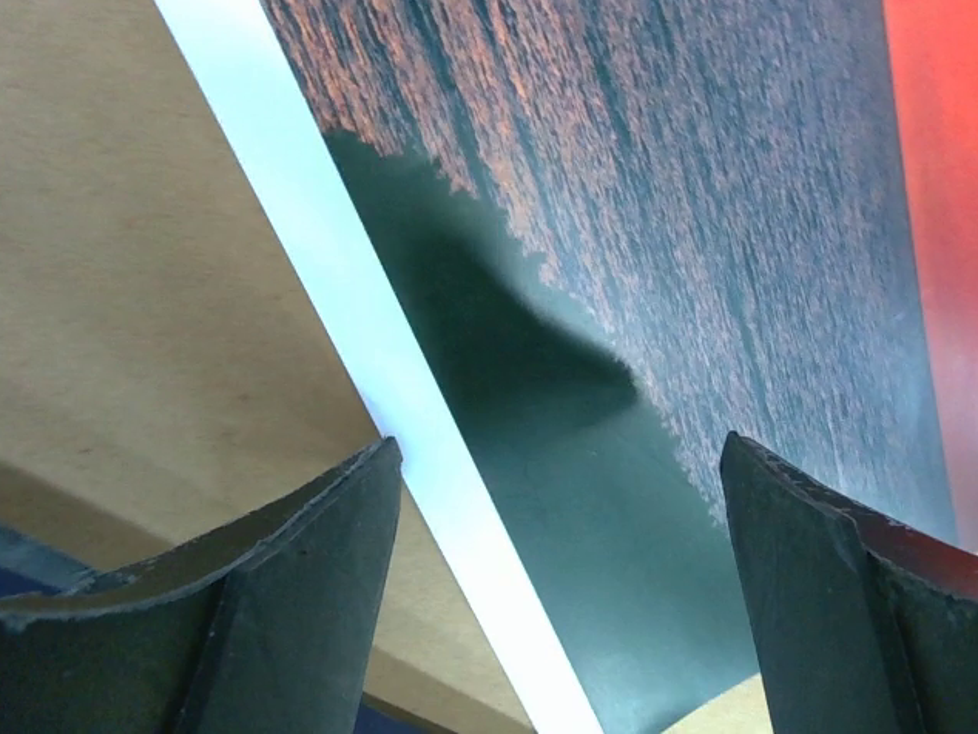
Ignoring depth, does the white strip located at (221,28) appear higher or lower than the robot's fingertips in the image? Higher.
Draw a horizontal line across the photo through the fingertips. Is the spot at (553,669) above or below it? Below.
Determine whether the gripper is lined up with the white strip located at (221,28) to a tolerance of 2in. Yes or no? No.
